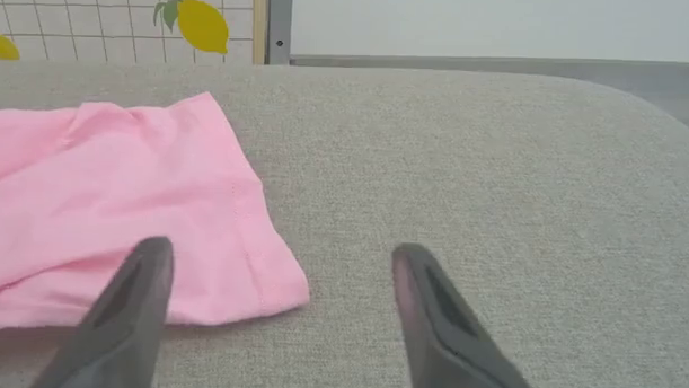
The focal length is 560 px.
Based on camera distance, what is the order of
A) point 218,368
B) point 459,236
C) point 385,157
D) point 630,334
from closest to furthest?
1. point 218,368
2. point 630,334
3. point 459,236
4. point 385,157

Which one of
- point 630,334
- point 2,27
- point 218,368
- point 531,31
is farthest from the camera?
point 531,31

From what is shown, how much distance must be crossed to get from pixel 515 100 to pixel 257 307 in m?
0.28

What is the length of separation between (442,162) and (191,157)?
14.7 cm

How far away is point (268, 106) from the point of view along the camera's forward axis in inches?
14.41

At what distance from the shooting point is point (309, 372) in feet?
0.66

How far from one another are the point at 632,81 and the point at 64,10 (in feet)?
3.94

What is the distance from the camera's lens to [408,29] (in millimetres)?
1152

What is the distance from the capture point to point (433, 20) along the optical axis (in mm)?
1148

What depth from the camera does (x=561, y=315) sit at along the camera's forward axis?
0.814 ft

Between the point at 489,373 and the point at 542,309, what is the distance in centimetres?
18.4

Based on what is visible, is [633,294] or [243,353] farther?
[633,294]

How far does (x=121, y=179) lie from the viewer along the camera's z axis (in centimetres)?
23.5

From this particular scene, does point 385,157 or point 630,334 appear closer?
point 630,334

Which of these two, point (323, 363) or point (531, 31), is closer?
point (323, 363)

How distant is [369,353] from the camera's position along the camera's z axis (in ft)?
0.70

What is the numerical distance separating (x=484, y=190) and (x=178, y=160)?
0.536 feet

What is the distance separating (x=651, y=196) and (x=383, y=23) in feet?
2.86

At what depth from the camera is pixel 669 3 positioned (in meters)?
1.21

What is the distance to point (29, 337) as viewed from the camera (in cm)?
19.5

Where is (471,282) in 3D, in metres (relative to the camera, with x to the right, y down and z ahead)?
(0.055, 0.039, 0.253)

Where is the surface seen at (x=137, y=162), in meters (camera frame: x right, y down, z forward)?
(-0.095, -0.014, 0.247)

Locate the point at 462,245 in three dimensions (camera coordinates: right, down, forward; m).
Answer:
(0.055, 0.024, 0.273)
